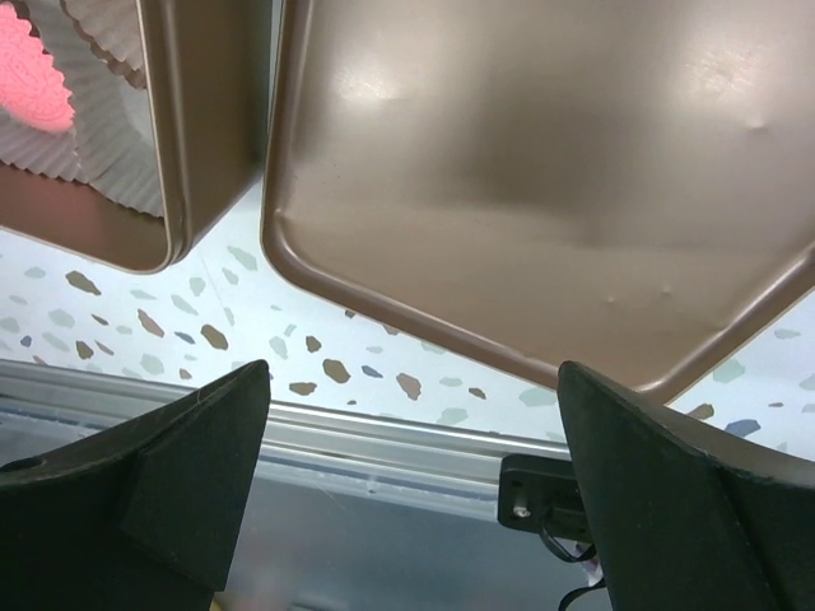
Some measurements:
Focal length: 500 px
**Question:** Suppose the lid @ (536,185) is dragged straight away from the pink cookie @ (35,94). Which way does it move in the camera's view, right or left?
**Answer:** right

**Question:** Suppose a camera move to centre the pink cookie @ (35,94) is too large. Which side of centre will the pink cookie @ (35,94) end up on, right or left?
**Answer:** right

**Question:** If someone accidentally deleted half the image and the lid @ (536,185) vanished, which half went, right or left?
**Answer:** right

